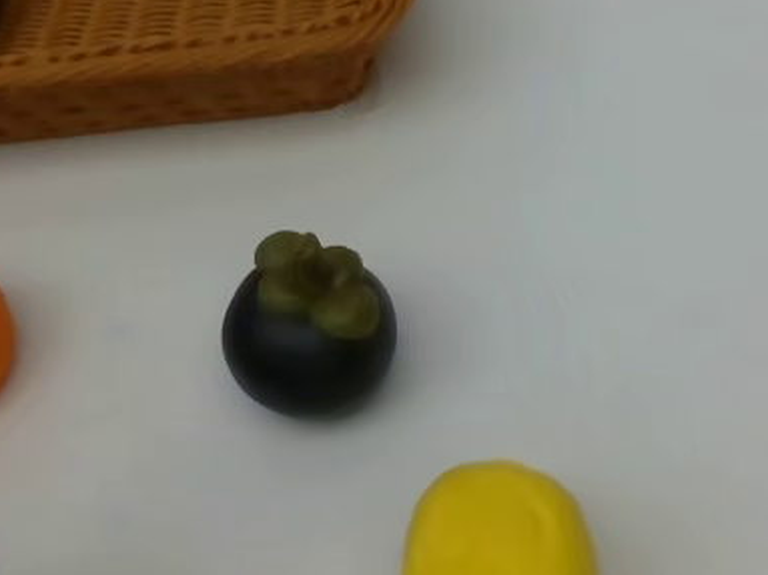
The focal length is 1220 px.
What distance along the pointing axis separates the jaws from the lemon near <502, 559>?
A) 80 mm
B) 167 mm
B
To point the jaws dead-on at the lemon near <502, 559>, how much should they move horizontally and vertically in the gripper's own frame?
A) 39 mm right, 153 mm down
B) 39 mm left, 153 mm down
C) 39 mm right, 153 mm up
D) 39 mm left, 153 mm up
A
